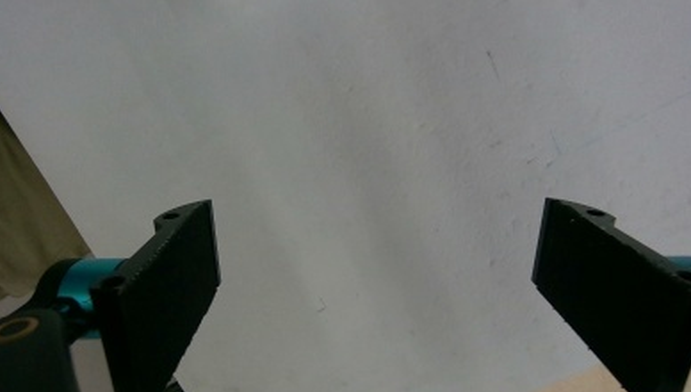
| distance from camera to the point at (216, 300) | 21.8 centimetres. |
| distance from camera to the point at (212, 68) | 19.5 centimetres. |
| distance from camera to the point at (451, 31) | 19.3 centimetres. |
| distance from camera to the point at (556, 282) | 9.5 centimetres. |
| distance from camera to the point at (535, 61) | 19.5 centimetres. |
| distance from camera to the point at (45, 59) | 19.4 centimetres. |
